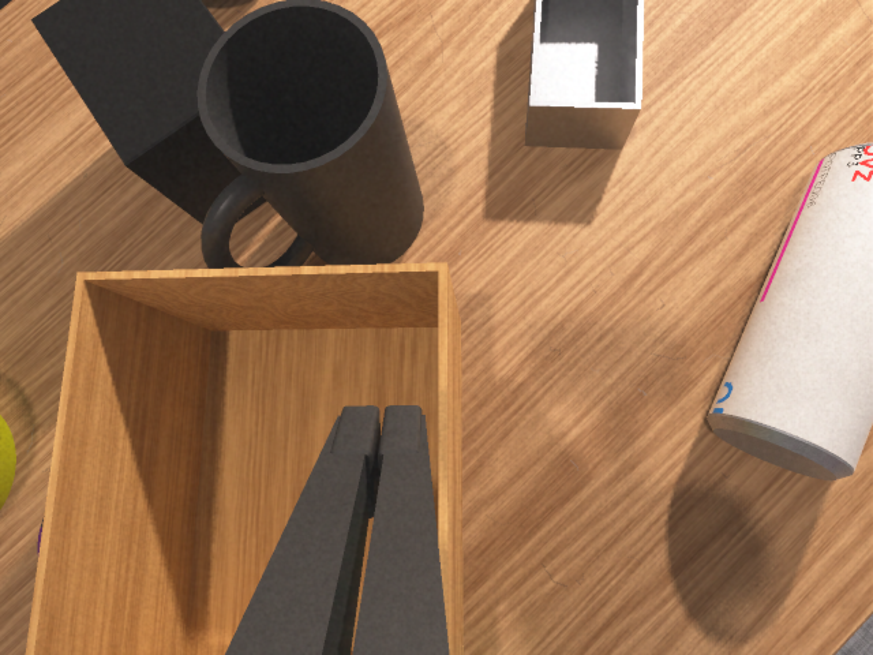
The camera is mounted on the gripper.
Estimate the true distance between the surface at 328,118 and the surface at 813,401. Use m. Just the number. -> 0.232
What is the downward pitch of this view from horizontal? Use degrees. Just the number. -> 77
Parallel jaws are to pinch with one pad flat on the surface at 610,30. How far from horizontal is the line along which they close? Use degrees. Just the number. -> 90
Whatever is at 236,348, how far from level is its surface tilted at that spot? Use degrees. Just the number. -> 0
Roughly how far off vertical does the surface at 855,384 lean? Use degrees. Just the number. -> 76
